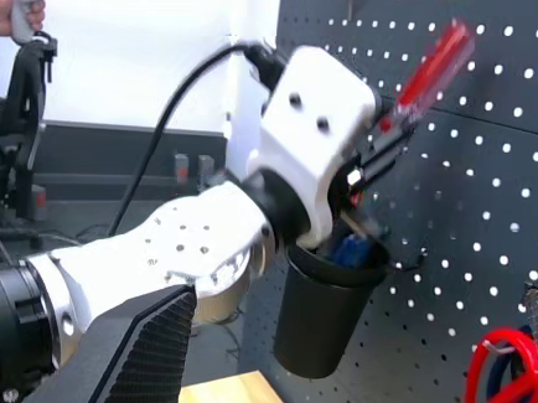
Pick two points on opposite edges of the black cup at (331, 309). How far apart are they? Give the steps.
Physical size ≈ 5.9 cm
Opposite edges: (283, 302), (361, 314)
Apparent size = sqrt((361 - 283)^2 + (314 - 302)^2) = 79 px
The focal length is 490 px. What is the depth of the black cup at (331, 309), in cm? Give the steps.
Depth = focal length * physical size / apparent size = 490 * 5.9 / 79 = 36.6 cm
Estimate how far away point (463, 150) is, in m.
0.334
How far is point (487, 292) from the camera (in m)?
0.322
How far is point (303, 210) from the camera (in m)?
0.259
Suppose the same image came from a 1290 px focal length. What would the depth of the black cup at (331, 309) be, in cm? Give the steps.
Depth = focal length * physical size / apparent size = 1290 * 5.9 / 79 = 96.3 cm
